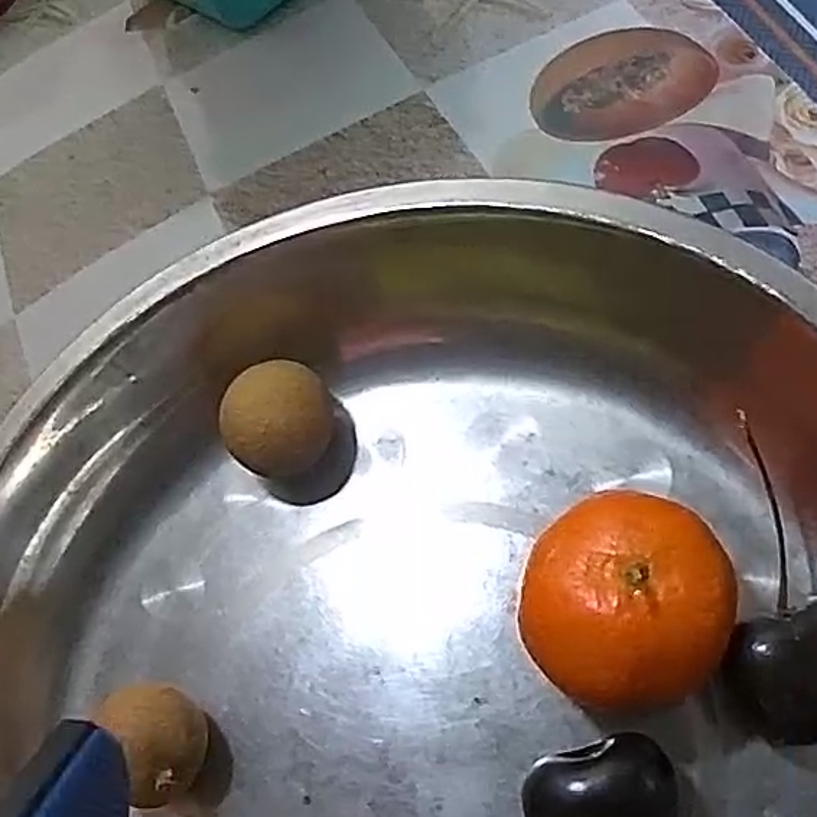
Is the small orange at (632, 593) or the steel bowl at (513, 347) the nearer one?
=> The small orange.
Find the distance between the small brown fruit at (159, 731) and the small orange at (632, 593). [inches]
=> 3.7 in.
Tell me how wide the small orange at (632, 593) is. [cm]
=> 3.7 cm.
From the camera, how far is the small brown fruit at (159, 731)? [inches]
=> 6.3 in.
